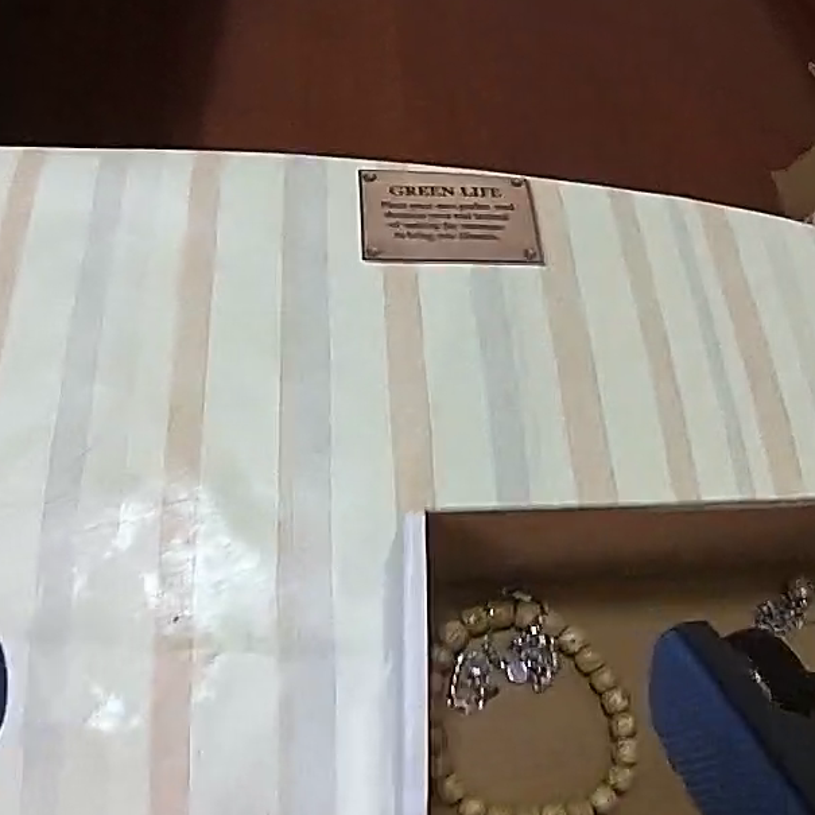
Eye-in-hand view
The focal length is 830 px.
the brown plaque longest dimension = 7.5 cm.
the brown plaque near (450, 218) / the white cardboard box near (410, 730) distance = 22.0 cm.
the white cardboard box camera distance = 17.6 cm.
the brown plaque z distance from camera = 33.5 cm.
